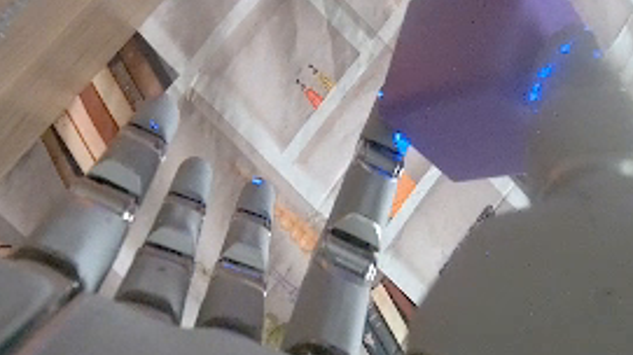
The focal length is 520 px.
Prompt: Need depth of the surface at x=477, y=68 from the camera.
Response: 0.123 metres.

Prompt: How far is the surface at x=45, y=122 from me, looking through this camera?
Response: 0.543 metres.

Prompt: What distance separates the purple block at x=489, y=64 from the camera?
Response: 0.121 metres.

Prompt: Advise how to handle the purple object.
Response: Grip it gently but firmly on opposite flat sides.

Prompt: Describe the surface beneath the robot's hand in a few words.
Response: A pale, patterned surface with whitish lines

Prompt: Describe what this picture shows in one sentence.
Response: Grey robotic fingers with small blue lights reach over a pale surface with light lines and coloured patches, next to a purple block.

